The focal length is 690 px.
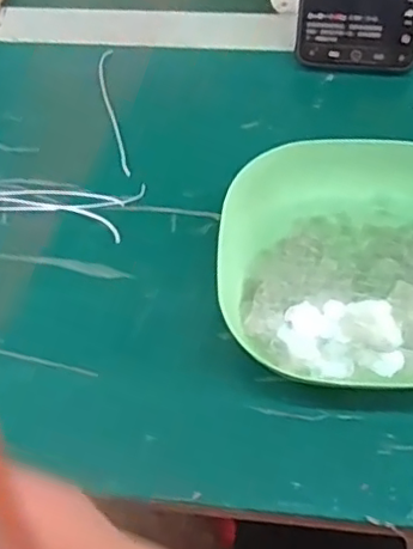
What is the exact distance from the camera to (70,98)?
0.444 metres

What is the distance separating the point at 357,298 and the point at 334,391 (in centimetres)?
4.9

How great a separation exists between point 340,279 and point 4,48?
288 millimetres

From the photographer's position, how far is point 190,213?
40.0 centimetres

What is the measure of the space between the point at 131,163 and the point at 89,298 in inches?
3.72

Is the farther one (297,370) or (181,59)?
(181,59)

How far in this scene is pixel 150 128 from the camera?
433 millimetres

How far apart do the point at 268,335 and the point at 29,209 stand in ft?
0.537

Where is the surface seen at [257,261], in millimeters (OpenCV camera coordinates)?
(27, -7, 368)

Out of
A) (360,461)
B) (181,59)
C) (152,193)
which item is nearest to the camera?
(360,461)

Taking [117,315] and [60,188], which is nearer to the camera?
[117,315]

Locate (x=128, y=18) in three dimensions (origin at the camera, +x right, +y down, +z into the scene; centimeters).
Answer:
(-5.7, -18.6, 49.8)

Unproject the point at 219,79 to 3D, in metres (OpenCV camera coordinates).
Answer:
(0.009, -0.129, 0.456)

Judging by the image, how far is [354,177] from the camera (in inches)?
15.46

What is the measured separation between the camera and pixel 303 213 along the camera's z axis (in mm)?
389

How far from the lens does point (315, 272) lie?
14.47 inches

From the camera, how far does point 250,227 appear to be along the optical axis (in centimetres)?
37.1

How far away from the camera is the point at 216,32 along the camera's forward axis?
483 millimetres

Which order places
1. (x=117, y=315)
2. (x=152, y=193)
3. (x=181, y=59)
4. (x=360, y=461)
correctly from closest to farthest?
(x=360, y=461), (x=117, y=315), (x=152, y=193), (x=181, y=59)

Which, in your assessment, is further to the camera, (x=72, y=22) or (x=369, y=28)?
(x=72, y=22)

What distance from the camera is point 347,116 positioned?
0.428 metres

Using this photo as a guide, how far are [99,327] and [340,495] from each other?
0.145 m

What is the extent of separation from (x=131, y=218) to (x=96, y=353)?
3.36 inches
